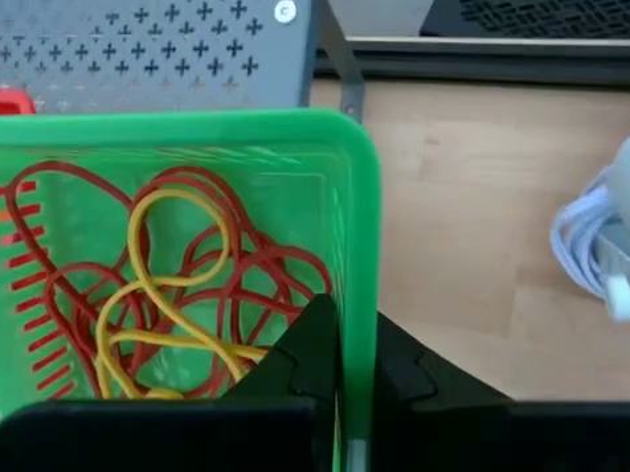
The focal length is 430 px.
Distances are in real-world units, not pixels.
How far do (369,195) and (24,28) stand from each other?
0.230m

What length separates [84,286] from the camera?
0.179 m

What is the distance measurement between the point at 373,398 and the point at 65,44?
21.8 cm

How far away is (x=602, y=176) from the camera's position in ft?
0.776

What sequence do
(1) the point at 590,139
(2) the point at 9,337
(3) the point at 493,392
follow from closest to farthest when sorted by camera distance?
(3) the point at 493,392, (2) the point at 9,337, (1) the point at 590,139

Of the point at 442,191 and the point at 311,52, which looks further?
the point at 442,191

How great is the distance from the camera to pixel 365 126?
11.80 inches

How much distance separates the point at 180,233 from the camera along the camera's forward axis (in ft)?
0.541

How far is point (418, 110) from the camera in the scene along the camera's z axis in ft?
0.953

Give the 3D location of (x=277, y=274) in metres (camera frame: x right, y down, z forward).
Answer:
(-0.014, 0.014, 0.156)

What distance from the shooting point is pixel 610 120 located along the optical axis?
260 mm

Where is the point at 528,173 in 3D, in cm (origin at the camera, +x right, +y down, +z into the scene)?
(13.2, -3.8, 27.1)

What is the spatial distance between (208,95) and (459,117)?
17.4 centimetres

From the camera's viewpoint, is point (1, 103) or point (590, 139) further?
point (590, 139)

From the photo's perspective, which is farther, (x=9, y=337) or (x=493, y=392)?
(x=9, y=337)

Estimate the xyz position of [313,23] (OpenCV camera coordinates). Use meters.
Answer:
(-0.001, -0.084, 0.170)

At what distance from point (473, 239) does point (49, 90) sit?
253 millimetres

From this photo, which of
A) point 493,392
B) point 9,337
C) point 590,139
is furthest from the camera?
point 590,139

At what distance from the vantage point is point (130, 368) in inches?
6.80

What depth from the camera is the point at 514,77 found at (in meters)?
0.267

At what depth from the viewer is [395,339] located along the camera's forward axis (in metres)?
0.079

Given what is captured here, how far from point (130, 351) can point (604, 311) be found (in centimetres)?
25.9

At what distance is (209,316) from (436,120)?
20.1cm
